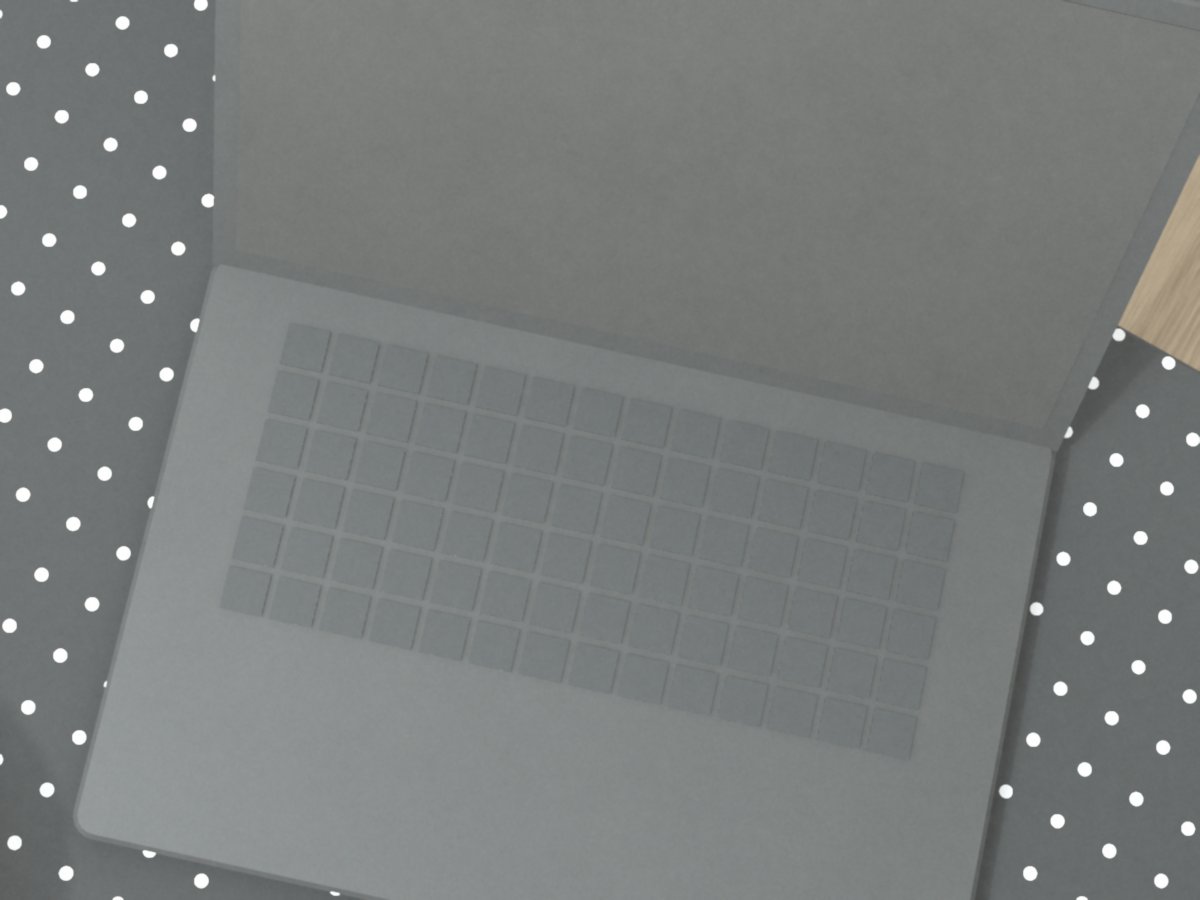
> Depth of the laptop at (627, 437) from the viewer? Tell me briefly.
From the viewpoint of this photo, the laptop at (627, 437) is 30.7in away.
> Depth of the point at (896, 891) from the viewer? Tell me briefly.
From the viewpoint of this photo, the point at (896, 891) is 29.8in away.
> Depth of the point at (672, 503) from the viewer? Tell me briefly.
From the viewpoint of this photo, the point at (672, 503) is 30.6in away.
> Depth of the point at (938, 587) from the viewer? Tell me briefly.
From the viewpoint of this photo, the point at (938, 587) is 30.5in away.
> Depth of the point at (758, 351) from the viewer? Tell me briefly.
From the viewpoint of this photo, the point at (758, 351) is 30.4in away.
